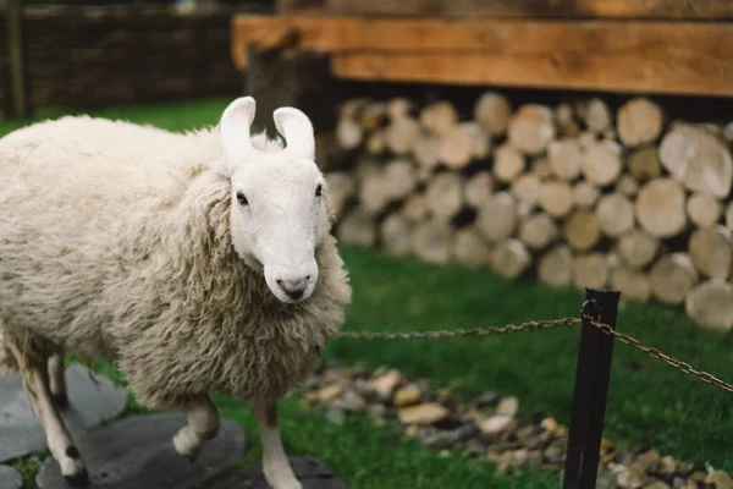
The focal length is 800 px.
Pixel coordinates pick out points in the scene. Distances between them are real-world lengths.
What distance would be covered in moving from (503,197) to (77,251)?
311cm

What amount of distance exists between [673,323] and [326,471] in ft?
6.70

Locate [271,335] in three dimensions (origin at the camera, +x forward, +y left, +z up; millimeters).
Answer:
(2574, 305, -293)

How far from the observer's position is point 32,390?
3096mm

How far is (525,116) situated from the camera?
4969 millimetres

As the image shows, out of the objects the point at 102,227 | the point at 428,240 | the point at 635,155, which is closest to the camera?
the point at 102,227

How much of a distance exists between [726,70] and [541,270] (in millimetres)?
1640

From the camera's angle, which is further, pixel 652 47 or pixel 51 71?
pixel 51 71

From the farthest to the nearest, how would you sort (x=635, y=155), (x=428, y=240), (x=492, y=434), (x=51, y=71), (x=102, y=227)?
(x=51, y=71)
(x=428, y=240)
(x=635, y=155)
(x=492, y=434)
(x=102, y=227)

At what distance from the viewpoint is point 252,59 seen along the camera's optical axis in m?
6.03

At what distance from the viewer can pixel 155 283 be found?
102 inches

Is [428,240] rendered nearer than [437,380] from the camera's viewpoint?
No

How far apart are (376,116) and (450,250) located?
1.14 metres

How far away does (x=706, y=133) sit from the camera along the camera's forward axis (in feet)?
13.3

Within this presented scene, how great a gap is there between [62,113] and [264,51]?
539cm

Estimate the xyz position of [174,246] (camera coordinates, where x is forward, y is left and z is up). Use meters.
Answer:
(2.55, 0.62, -0.01)

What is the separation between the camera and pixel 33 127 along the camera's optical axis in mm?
3111

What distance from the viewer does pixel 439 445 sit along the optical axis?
3.57 metres

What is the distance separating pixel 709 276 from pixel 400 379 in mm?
1690

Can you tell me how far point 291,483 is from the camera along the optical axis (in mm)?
2881

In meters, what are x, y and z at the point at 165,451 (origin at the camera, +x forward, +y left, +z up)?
(3.22, 0.81, -0.84)

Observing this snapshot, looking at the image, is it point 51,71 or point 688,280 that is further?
point 51,71

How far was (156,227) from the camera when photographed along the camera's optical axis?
2.61 meters
